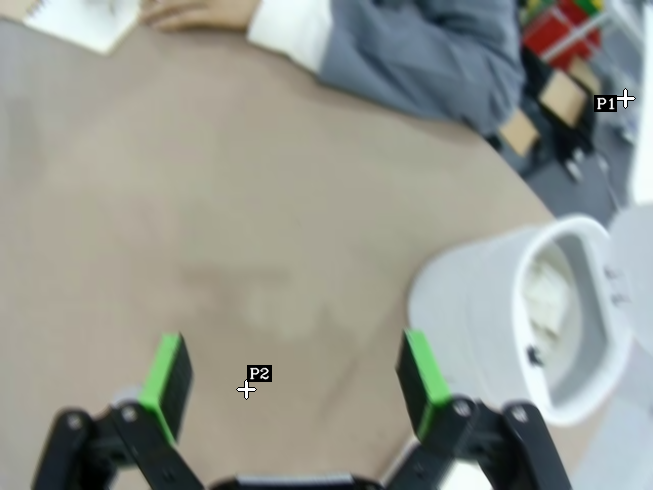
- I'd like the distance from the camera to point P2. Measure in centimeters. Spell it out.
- twenty-seven centimetres
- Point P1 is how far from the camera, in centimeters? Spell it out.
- one hundred twelve centimetres
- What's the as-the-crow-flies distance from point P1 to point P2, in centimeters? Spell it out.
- one hundred seventy-four centimetres
